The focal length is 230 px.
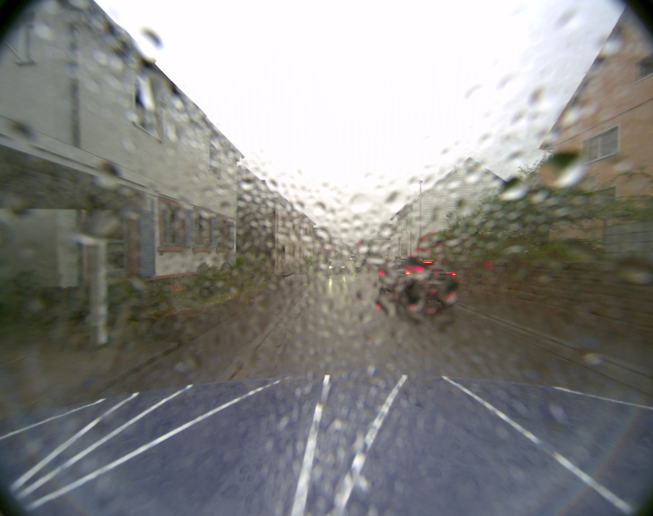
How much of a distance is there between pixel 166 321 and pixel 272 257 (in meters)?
14.3

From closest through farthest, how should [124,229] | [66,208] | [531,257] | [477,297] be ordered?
[66,208], [124,229], [531,257], [477,297]

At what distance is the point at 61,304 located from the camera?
455cm

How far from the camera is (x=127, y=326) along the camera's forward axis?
4.70m

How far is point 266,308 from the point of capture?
7.56 metres

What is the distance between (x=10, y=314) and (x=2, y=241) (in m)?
1.44

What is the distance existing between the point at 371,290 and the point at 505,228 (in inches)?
248

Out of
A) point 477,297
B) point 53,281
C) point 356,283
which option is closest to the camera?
point 53,281

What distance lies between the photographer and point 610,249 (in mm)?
5171

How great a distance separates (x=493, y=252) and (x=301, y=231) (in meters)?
20.7

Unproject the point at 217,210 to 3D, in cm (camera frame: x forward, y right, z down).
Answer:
(1031, -497, -225)

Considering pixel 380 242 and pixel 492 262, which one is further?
pixel 380 242

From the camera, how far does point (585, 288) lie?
16.3 feet

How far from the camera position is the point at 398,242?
87.1 ft

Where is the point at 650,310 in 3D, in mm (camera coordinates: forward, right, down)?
(3962, 5583, 862)

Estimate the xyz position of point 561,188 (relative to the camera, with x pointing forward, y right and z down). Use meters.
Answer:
(8.42, 8.57, -2.64)

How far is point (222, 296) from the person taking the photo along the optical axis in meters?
7.66

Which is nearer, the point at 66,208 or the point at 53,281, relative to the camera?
the point at 66,208

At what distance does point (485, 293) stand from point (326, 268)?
26.5 m

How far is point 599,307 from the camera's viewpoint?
4.69 metres

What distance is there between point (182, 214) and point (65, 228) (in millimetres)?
3469

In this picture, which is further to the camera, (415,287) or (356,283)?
(356,283)

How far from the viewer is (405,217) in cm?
2813
